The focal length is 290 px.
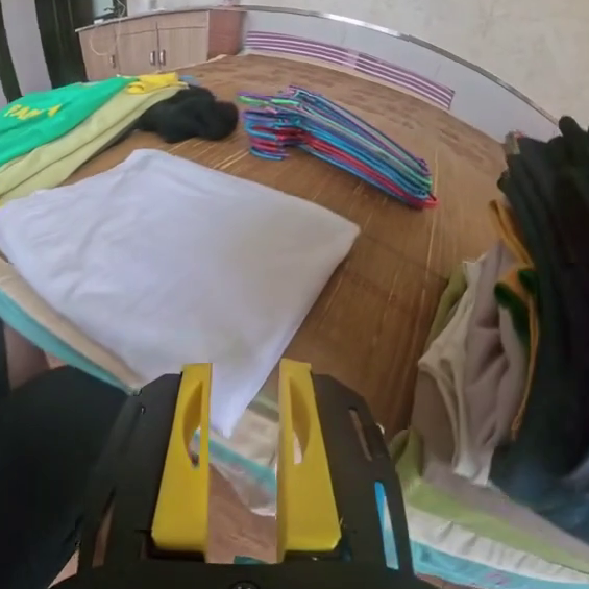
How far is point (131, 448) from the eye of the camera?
0.210ft

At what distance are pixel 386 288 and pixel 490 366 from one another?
191 mm

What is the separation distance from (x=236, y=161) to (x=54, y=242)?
35.4 centimetres

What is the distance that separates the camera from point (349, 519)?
0.181 feet

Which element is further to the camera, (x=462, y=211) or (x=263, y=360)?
(x=462, y=211)

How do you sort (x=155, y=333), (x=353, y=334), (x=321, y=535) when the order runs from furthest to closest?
(x=353, y=334), (x=155, y=333), (x=321, y=535)

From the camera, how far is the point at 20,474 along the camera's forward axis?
14.4 cm

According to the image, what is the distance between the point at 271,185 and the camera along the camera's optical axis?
1.640ft

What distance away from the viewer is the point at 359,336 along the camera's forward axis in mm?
331

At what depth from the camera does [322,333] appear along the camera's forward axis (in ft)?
1.052

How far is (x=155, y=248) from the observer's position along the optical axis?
327 millimetres

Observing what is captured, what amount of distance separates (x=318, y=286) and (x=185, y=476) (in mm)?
297

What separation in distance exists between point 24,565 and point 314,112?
755 mm

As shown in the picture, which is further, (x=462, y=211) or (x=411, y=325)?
(x=462, y=211)

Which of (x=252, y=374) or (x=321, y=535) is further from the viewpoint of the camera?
(x=252, y=374)

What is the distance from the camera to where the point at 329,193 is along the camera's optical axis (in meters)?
0.521

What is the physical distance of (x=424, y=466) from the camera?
0.204 meters

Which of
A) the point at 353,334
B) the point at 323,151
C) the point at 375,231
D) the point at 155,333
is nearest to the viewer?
the point at 155,333

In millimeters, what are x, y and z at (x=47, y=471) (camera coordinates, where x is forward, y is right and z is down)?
(160, -215, 143)

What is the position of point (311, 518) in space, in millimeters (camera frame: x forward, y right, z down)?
(54, 6, 51)

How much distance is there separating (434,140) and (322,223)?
0.905m

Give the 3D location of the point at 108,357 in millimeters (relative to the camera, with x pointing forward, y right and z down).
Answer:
(235, -174, 52)

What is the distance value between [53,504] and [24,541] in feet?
0.164
